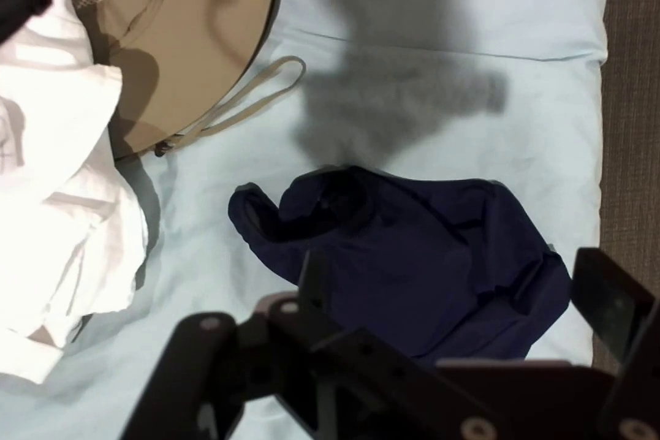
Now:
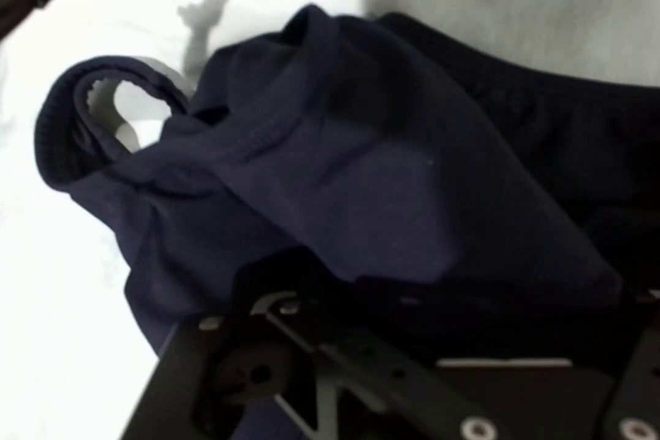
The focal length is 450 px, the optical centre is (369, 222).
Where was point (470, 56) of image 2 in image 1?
[387, 178]
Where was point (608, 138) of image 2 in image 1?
[444, 201]
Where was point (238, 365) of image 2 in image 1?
on the gripper
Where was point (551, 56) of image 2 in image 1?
[418, 172]
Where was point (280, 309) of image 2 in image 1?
on the gripper
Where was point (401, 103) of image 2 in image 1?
[369, 214]
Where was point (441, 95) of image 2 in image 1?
[382, 208]
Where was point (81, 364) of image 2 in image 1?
hidden
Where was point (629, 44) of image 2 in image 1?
[445, 164]
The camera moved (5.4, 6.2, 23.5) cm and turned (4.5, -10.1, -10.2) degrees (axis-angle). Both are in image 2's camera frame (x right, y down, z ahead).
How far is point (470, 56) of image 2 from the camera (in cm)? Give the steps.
Same point in image 1: (387, 178)
Lens distortion: small
Corrected for the turn = (387, 178) rotated by (-4.5, 10.1, 10.2) degrees = (472, 224)
Disparity in y = 224 - 56 = 168 px
Pixels from centre = 224 - 222 = 2 px
Depth = (focal length * move down - pixels from centre * move ahead) / disparity = (450 * 6.2 - 2 * 23.5) / 168 = (2790 - 47) / 168 = 2743 / 168 = 16.3 cm
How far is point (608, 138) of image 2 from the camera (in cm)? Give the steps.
Same point in image 1: (444, 201)
Lens distortion: small
Corrected for the turn = (444, 201) rotated by (-4.5, 10.1, 10.2) degrees = (528, 258)
Disparity in y = 258 - 138 = 120 px
Pixels from centre = 258 - 222 = 36 px
Depth = (focal length * move down - pixels from centre * move ahead) / disparity = (450 * 6.2 - 36 * 23.5) / 120 = (2790 - 846) / 120 = 1944 / 120 = 16.2 cm
